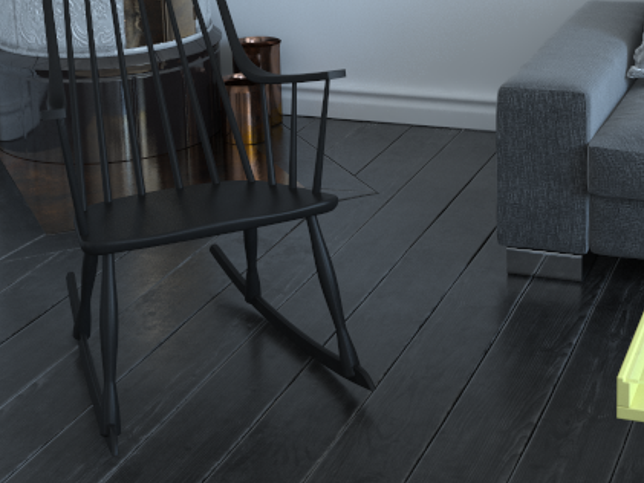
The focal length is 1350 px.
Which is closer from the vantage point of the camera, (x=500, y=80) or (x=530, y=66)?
(x=530, y=66)

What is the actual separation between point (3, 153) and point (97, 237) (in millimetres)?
1917

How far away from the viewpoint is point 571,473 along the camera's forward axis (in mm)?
2501

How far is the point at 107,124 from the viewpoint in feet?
13.9

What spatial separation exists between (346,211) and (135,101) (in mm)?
854

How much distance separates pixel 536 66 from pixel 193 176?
1.26 m

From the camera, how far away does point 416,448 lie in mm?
2610

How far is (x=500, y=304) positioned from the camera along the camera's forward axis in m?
3.17

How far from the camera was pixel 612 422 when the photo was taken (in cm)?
265

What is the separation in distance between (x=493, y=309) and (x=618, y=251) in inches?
13.0

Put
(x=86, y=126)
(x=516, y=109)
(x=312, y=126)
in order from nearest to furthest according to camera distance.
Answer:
(x=516, y=109), (x=86, y=126), (x=312, y=126)

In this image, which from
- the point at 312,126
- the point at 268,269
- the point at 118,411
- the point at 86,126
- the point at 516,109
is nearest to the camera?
the point at 118,411

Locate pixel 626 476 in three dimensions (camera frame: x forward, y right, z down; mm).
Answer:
(2484, 545, 413)

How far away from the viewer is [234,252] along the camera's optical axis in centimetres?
354

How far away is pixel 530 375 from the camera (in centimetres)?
285

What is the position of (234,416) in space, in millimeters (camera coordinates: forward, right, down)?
(2758, -168, 335)

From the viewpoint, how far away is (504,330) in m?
3.04

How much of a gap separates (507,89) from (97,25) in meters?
1.53

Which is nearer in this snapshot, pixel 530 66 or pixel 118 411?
pixel 118 411

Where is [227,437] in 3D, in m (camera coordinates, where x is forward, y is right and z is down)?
(2.69, -0.18, 0.37)

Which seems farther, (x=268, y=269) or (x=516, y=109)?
(x=268, y=269)

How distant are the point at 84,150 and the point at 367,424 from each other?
1.86 metres

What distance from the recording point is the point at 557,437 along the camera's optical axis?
2.62m
